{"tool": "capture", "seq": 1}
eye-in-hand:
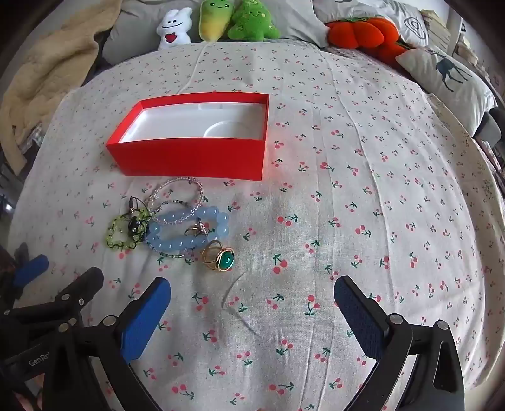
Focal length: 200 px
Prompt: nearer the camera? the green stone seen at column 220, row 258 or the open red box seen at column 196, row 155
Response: the green stone

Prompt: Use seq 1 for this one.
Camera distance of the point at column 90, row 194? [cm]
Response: ~19 cm

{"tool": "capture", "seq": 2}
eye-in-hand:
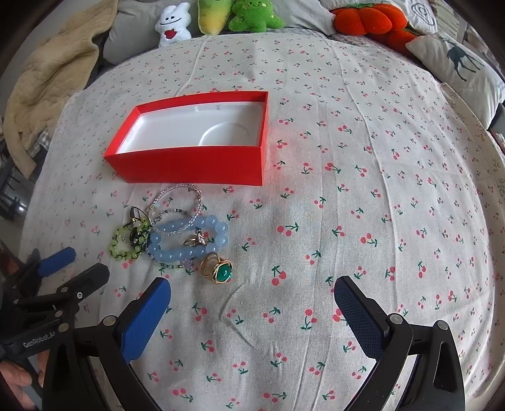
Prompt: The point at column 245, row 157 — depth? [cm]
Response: ~16 cm

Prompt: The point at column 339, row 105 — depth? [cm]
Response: ~25 cm

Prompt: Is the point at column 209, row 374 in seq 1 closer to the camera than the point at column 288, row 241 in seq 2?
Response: yes

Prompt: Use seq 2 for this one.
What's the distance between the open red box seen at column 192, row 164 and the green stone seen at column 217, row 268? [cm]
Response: ~10 cm

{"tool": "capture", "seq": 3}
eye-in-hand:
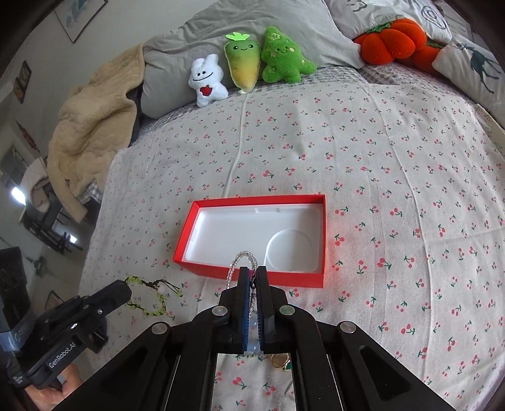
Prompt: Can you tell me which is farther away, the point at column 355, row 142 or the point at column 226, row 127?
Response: the point at column 226, row 127

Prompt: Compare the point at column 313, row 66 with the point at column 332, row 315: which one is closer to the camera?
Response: the point at column 332, row 315

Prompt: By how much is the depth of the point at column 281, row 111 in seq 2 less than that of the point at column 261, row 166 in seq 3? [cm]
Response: 8 cm

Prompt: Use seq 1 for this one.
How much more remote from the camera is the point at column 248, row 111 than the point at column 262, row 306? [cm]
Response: ~8 cm

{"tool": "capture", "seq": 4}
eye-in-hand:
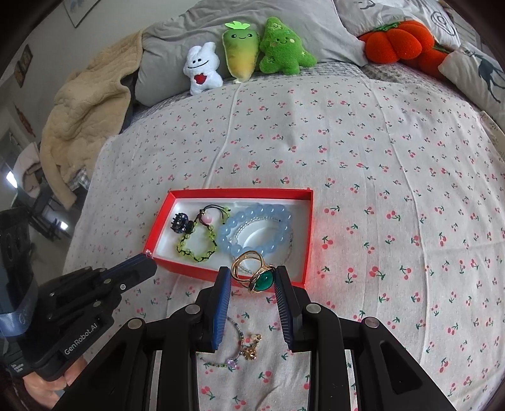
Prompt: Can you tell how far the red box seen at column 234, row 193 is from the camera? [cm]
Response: ~21 cm

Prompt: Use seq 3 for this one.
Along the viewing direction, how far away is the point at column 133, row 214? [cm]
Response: ~41 cm

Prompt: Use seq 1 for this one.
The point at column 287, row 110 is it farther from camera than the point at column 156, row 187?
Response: yes

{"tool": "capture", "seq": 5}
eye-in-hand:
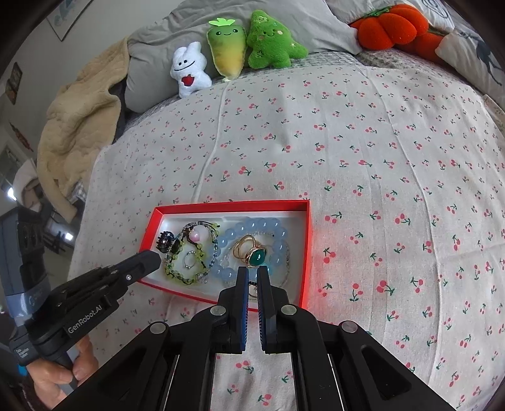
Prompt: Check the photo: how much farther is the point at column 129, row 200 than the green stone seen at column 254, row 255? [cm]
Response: ~19 cm

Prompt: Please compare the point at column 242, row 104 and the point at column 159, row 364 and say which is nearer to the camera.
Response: the point at column 159, row 364

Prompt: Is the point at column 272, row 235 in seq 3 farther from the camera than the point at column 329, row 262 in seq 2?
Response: yes

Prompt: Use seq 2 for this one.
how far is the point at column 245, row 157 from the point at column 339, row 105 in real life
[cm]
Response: ~19 cm

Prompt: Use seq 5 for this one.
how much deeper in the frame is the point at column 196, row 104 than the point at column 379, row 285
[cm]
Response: ~24 cm

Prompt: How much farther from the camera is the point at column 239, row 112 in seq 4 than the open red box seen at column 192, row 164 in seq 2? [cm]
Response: 19 cm

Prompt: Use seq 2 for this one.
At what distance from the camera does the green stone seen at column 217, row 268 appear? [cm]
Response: ~15 cm

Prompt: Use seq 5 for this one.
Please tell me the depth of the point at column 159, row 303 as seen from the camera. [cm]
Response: ~20 cm

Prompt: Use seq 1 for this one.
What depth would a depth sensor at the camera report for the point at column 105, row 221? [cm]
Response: ~18 cm

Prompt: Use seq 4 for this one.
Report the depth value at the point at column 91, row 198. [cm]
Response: ~49 cm

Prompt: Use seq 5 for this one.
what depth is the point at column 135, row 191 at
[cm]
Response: ~35 cm

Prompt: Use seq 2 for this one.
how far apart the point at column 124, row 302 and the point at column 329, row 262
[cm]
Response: ~20 cm

